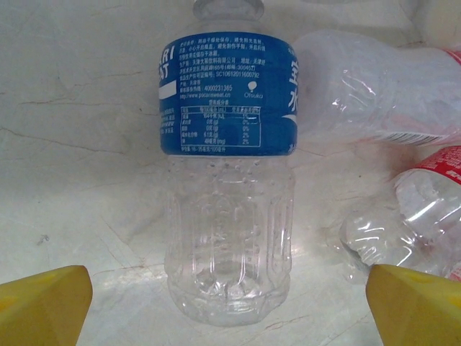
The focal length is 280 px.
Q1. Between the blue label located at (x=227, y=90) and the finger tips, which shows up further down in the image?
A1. The finger tips.

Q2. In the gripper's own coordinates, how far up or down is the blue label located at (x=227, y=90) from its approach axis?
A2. 5.4 centimeters up.

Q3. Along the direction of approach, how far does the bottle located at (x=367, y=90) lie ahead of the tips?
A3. 6.1 centimeters.

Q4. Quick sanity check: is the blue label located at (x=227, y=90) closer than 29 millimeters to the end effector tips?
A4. No.

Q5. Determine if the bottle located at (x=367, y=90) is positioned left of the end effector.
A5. No.

